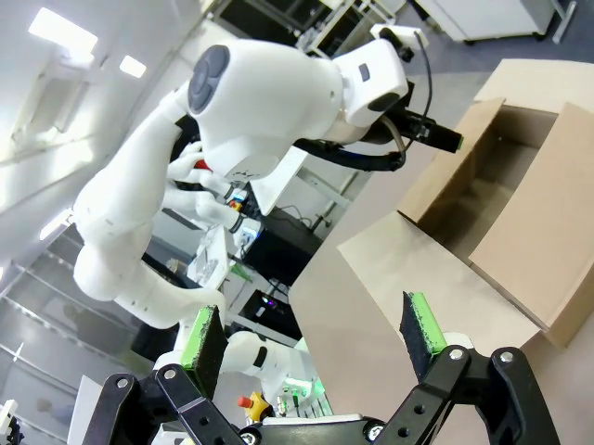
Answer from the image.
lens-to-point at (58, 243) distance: 12.2 feet.
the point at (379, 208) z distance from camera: 2.6 feet.
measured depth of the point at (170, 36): 12.6 feet.
